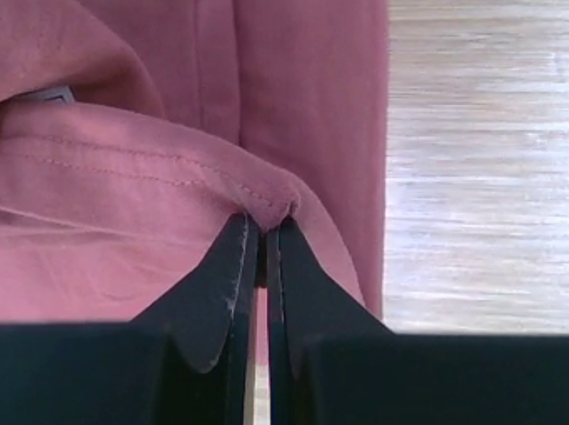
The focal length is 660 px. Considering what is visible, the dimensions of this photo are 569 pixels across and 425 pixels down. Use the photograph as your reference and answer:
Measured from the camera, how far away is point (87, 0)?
0.848ft

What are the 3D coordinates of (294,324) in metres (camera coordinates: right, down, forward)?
(0.001, 0.014, 0.083)

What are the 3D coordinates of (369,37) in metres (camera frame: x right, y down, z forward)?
(0.034, -0.070, 0.255)

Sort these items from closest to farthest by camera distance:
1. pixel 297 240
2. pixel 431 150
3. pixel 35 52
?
pixel 297 240
pixel 35 52
pixel 431 150

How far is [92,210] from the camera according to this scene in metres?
0.166

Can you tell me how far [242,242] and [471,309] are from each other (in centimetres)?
20.0

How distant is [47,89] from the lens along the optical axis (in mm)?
181

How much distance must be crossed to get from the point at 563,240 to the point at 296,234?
18.7 centimetres

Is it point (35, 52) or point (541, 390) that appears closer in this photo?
point (541, 390)

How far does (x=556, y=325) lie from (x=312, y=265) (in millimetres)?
218

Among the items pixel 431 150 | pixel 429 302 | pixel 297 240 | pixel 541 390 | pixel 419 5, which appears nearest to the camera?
pixel 541 390

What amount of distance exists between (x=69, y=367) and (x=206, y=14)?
0.781 ft

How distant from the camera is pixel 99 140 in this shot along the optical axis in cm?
16.3

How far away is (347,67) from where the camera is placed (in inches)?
10.24

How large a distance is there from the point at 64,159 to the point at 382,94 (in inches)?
5.55

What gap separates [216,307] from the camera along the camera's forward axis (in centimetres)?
8.9

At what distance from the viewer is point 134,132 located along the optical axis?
0.159 meters

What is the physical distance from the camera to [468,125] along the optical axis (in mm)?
263

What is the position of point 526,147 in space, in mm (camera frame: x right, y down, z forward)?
(97, -26, 262)

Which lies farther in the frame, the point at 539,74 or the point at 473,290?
the point at 473,290

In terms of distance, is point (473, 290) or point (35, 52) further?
point (473, 290)

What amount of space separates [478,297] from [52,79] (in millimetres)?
201

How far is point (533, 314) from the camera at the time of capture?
289mm
